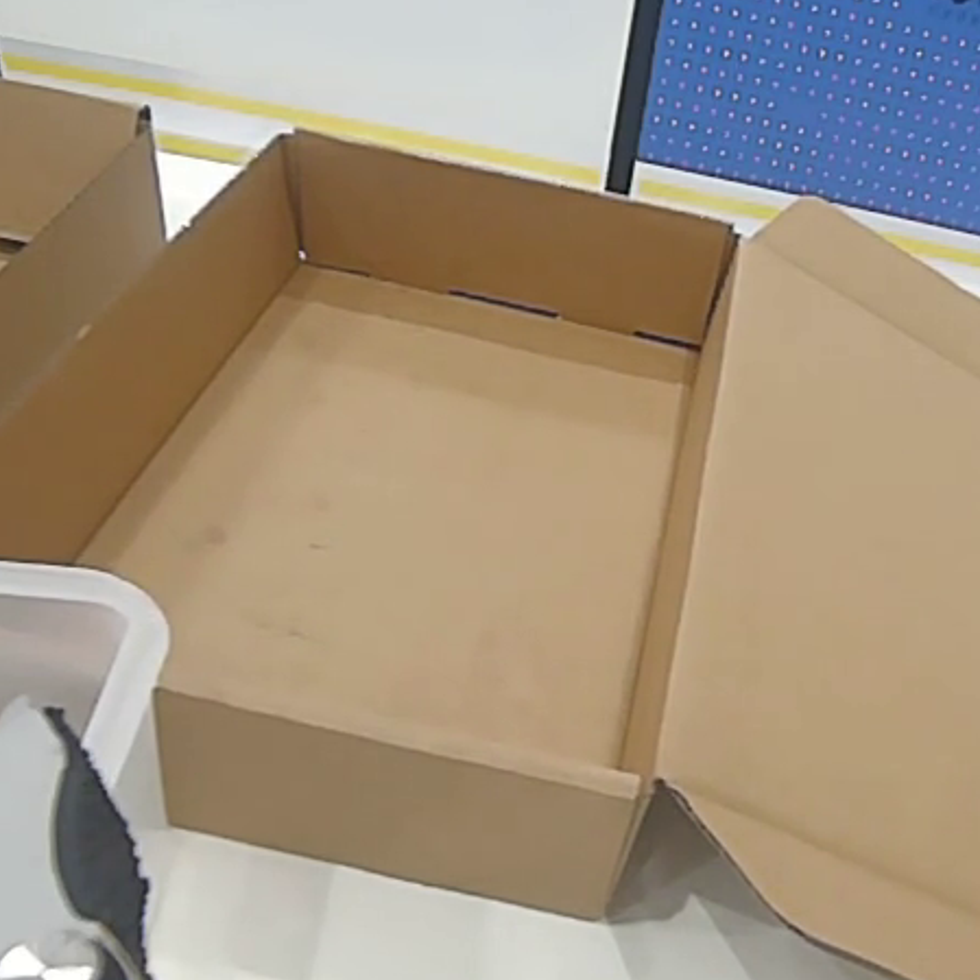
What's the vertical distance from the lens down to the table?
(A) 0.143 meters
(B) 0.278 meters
B
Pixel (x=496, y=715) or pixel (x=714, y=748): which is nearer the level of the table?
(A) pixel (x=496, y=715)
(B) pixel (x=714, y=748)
A
